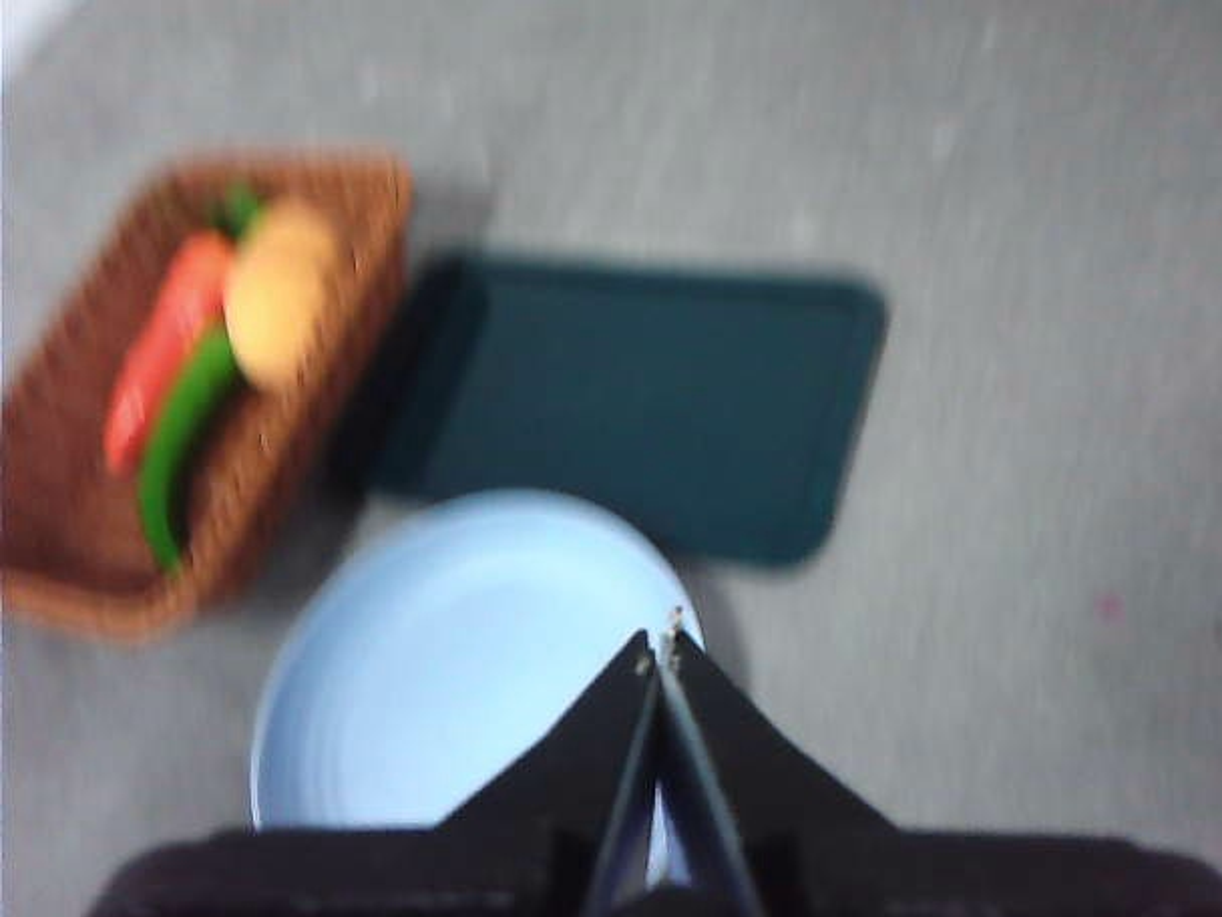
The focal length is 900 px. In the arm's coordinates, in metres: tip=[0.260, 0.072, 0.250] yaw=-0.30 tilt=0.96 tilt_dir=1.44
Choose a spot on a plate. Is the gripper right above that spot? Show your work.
Plate: at (433, 666)
Where the gripper would land: (808, 899)
Offset right in the image ~ -0.164 m
Offset up in the image ~ 0.102 m
Image right, in the arm's axes = (cos(yaw), sin(yaw)) = (cos(-0.30), sin(-0.30)) = (0.955, -0.296)
Image up, in the arm's axes = (-sin(yaw), cos(yaw)) = (0.296, 0.955)
Move = offset right * image right + offset up * image up = -0.164 * (0.955, -0.296) + 0.102 * (0.296, 0.955) = (-0.126, 0.146) m
Goal = tip + move = (0.260, 0.072) + (-0.126, 0.146) = (0.134, 0.218) m
Length of the move = sqrt((-0.126)**2 + 0.146**2) = 0.193 m
Lined up (within 0.02 m)? 0.193 >= 0.02, so no
